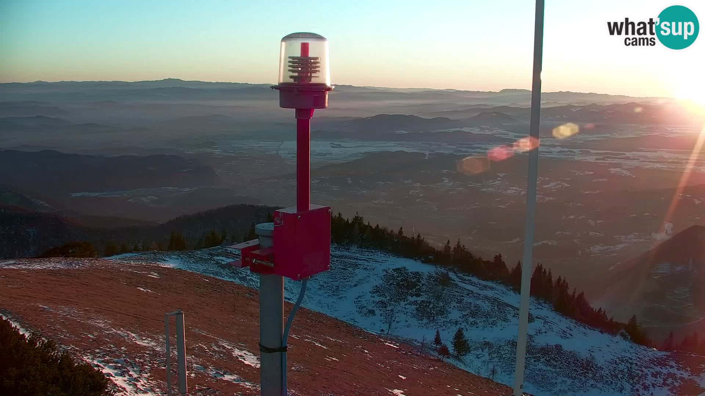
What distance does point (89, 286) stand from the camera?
15.8 m

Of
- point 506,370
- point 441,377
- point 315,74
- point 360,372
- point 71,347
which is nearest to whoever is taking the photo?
point 315,74

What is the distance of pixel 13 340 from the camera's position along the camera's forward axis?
6531mm

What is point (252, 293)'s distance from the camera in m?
22.9

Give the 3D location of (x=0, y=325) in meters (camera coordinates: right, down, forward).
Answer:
(-4.22, 1.53, 6.59)

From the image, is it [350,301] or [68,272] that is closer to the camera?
[68,272]

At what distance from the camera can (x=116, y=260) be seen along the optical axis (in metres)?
22.5

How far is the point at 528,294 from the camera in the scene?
621 cm

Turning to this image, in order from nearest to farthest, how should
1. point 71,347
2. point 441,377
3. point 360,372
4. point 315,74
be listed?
point 315,74, point 71,347, point 360,372, point 441,377

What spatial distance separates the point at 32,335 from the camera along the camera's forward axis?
7.77 m

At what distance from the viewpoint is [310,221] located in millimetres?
4941

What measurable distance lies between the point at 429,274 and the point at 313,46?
32.9 m

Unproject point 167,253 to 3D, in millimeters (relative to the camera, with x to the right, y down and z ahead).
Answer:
(-9197, 2743, 27281)

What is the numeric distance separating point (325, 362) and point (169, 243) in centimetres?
2641

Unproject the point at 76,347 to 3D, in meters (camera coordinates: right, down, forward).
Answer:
(-4.59, 2.49, 9.16)

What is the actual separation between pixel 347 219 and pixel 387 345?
24710mm

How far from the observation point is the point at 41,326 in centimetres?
976

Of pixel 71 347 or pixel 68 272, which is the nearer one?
pixel 71 347

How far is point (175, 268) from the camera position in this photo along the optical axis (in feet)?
76.7

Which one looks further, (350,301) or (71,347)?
(350,301)

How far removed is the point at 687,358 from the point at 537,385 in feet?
42.5

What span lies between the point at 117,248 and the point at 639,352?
3327 centimetres

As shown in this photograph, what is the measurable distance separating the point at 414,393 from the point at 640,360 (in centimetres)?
2303
